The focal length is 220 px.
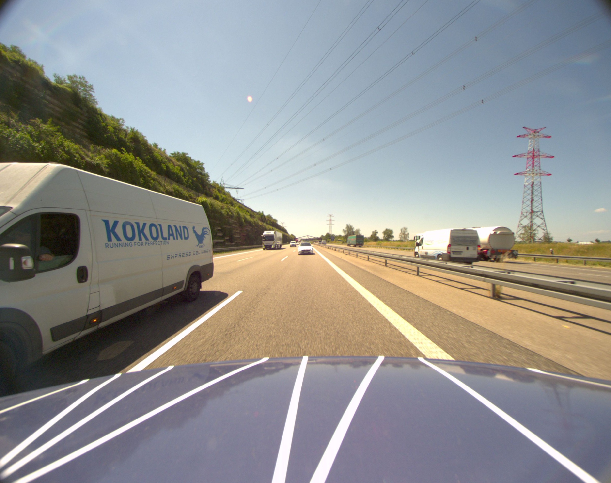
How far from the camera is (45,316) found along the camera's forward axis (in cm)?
258

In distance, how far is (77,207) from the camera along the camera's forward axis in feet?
10.2

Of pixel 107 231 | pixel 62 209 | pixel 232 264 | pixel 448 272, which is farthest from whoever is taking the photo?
pixel 232 264

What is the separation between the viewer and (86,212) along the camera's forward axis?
321 cm

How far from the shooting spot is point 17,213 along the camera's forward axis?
2.79 metres

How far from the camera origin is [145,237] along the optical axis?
4.28m

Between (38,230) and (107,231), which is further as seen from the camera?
(107,231)

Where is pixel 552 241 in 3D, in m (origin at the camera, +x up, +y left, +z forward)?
(-0.05, -30.22, 27.45)

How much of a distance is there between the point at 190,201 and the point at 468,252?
34116 millimetres

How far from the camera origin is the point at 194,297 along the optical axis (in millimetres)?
6029

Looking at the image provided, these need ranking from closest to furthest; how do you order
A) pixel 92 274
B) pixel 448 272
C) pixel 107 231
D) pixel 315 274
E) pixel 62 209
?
pixel 62 209
pixel 92 274
pixel 107 231
pixel 448 272
pixel 315 274

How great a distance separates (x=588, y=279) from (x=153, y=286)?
17661 mm

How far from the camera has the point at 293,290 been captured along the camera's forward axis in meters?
7.64

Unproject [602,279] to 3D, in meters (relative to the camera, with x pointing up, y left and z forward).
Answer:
(-1.88, -14.73, 11.08)

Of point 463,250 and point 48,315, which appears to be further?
point 463,250

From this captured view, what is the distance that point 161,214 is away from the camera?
491cm

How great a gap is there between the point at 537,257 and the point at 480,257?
11.4 meters

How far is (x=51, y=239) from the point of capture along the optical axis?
275 cm

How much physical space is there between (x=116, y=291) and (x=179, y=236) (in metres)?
2.07

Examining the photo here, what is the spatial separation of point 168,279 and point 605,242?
36703mm

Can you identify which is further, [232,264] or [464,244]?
[232,264]

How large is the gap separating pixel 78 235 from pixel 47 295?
98 cm

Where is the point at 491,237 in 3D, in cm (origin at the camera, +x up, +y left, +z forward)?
(20, -953, 1150)
